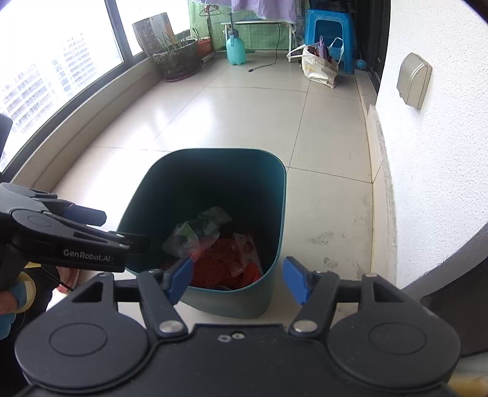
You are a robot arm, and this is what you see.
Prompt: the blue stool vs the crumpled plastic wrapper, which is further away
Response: Probably the blue stool.

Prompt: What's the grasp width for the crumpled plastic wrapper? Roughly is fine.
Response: Probably around 66 mm.

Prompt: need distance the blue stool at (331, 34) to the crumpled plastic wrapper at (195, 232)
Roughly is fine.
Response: Somewhere around 1452 mm.

